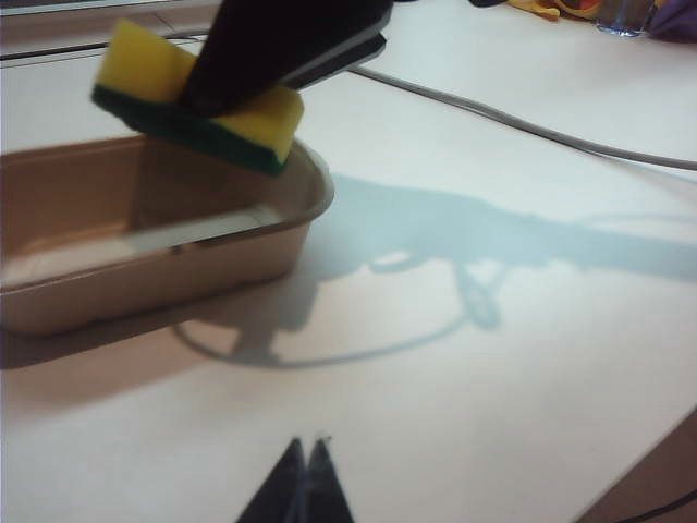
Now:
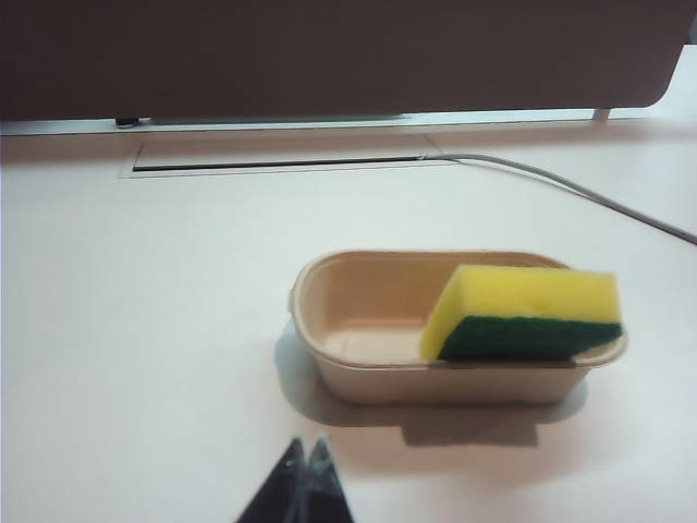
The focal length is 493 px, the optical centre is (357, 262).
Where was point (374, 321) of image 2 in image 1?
[72, 235]
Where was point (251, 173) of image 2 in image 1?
out of view
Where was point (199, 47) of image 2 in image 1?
out of view
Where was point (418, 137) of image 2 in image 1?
[146, 17]
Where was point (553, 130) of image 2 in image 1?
out of view
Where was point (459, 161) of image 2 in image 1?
[194, 39]
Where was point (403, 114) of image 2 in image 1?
out of view
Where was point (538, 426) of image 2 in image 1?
[270, 302]
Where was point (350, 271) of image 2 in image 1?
[15, 179]
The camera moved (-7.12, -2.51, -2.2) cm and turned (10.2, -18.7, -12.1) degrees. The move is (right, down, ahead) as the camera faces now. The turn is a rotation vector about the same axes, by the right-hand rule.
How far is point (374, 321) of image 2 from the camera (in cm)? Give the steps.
In image 1: (72, 235)
Lens distortion: small
Corrected for the turn = (72, 235) rotated by (-10.2, 18.7, 12.1) degrees = (259, 285)
Disparity in x = 259 − 374 = -115 px
Pixels from centre = 259 − 357 = -98 px
Depth = (focal length × move right − pixels from centre × move ahead) ÷ disparity = (493 × (-7.12) − (-98) × (-2.2)) ÷ (-115) = (-3510.16 − 215.6) ÷ (-115) = -3725.76 ÷ (-115) = 32.4 cm
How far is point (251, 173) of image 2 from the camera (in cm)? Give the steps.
In image 1: out of view, so can't triangulate
Depth ≈ 54.4 cm
